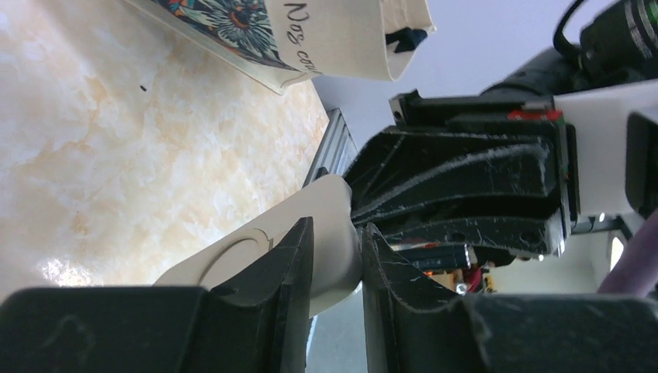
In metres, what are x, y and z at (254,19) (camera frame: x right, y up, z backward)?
(-0.071, 0.149, -0.297)

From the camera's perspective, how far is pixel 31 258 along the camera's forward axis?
21.6 cm

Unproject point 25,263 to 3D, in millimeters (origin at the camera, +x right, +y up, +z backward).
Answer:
(-198, -49, -213)

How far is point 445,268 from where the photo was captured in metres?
0.891

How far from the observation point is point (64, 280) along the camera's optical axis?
23.1 cm

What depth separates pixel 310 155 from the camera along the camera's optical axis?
0.627 metres

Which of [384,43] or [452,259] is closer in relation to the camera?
[384,43]

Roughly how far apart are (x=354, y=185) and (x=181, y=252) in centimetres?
21.9

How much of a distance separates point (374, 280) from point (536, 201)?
99 mm

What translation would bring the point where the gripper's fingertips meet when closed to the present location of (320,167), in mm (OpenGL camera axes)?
(-28, 56, -498)

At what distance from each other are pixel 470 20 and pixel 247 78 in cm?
44.4

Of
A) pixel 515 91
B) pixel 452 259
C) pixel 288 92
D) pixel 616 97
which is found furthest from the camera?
pixel 452 259

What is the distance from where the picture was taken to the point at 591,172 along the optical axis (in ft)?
0.469

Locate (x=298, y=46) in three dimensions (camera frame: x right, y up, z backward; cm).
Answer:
(-3.3, 12.8, -30.5)

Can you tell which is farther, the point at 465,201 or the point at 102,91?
the point at 102,91

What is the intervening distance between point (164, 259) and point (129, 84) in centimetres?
16.4

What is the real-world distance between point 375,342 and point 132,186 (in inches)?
11.03

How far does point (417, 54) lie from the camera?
0.694 meters

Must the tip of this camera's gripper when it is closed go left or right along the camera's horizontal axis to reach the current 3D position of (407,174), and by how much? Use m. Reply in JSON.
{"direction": "right", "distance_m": 0.040}

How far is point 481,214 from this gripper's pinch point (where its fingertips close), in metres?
0.070

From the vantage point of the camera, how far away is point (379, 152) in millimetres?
196

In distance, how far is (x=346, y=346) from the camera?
0.608 metres

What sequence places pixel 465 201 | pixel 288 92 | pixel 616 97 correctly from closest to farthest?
pixel 616 97, pixel 465 201, pixel 288 92

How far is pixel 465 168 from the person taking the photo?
0.146m

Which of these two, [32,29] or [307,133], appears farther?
[307,133]

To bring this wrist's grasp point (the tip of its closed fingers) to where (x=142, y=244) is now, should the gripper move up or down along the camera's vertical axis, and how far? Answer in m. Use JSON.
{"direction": "down", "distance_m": 0.031}

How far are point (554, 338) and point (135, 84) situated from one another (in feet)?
1.192
